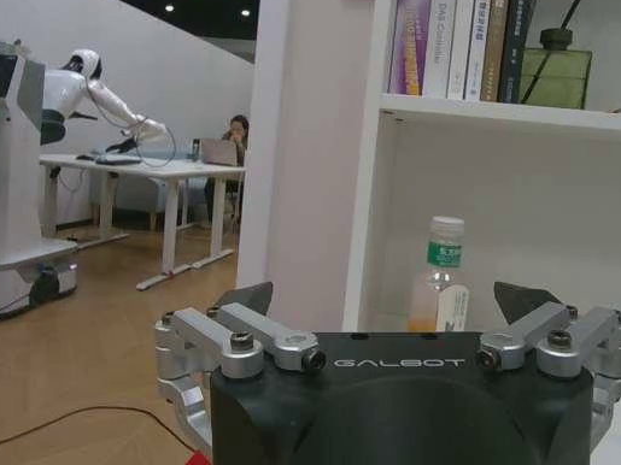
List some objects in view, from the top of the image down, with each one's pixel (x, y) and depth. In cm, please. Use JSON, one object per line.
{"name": "green glass diffuser bottle", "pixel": [554, 75], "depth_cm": 62.7}
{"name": "laptop", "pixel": [214, 151], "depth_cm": 436.1}
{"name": "white desk", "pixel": [174, 171], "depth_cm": 309.1}
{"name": "clear plastic bottle", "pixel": [444, 252], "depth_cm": 57.0}

